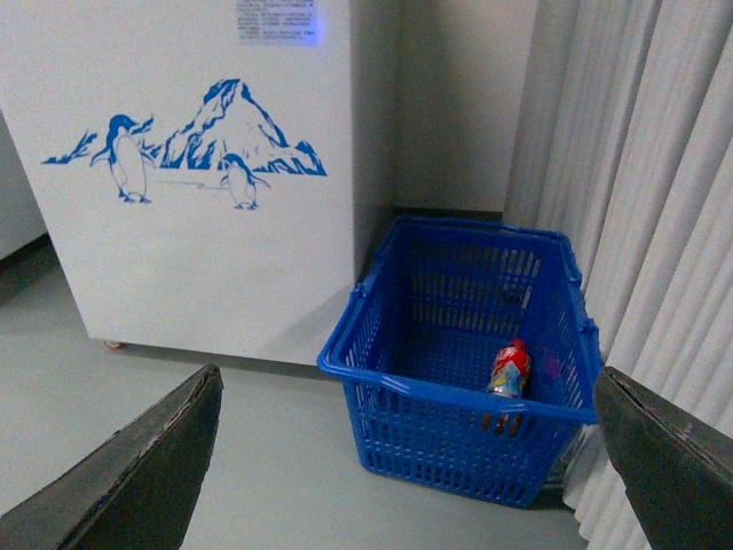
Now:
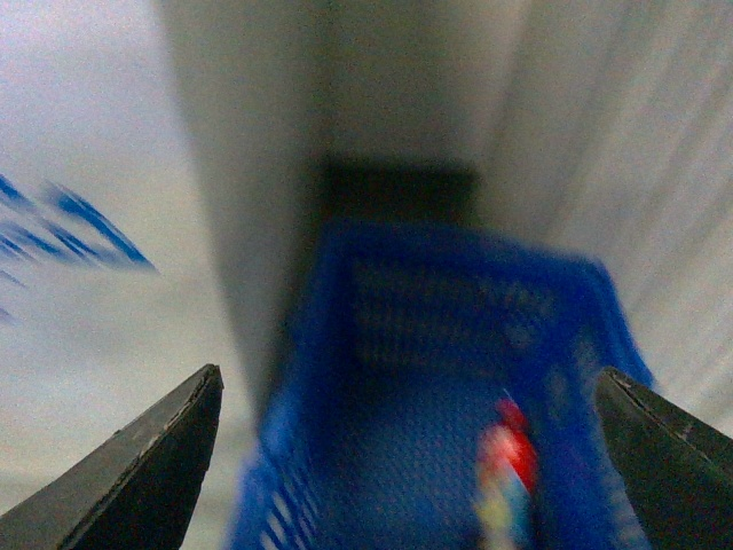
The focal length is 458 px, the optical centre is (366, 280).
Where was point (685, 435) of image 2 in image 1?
on the gripper
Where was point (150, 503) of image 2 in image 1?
on the gripper
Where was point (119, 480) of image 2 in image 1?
on the gripper
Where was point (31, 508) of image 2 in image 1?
on the gripper
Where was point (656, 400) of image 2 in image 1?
on the gripper
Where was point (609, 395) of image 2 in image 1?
on the gripper
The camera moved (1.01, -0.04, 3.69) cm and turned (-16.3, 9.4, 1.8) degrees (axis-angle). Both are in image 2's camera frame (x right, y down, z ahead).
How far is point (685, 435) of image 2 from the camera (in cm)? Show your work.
Match in image 1: it moves with the camera, so can't triangulate
Estimated depth: about 7.6 cm
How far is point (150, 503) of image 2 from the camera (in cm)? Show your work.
Match in image 1: it moves with the camera, so can't triangulate
Estimated depth: about 7.2 cm
